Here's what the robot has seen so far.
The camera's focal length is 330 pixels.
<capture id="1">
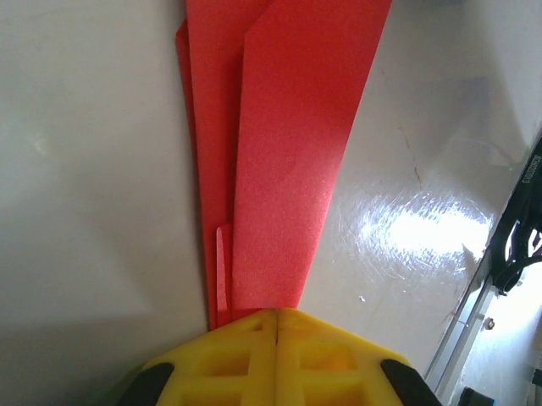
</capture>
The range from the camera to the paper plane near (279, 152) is 7.6 cm.
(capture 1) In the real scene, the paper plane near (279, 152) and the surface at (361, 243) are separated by 6.1 cm, point to point.
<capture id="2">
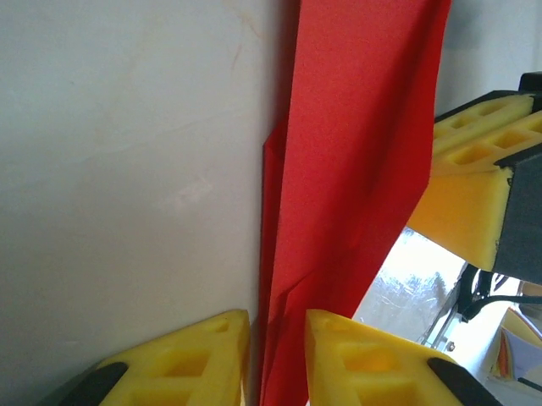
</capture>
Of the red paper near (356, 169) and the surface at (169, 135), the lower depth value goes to the surface at (169, 135).
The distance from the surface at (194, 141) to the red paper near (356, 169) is 6.1 cm.
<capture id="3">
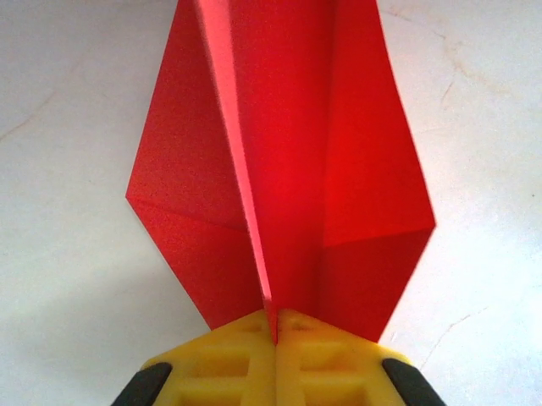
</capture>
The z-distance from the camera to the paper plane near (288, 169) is 9.6 cm.
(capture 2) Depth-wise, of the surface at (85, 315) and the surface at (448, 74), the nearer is the surface at (85, 315).
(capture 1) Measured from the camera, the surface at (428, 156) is 15.0 cm away.
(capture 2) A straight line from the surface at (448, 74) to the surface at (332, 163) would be 9.9 cm long.
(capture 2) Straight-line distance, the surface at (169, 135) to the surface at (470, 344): 49.8 cm.
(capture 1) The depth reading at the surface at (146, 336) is 6.9 cm.
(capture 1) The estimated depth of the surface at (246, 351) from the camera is 7.0 cm.
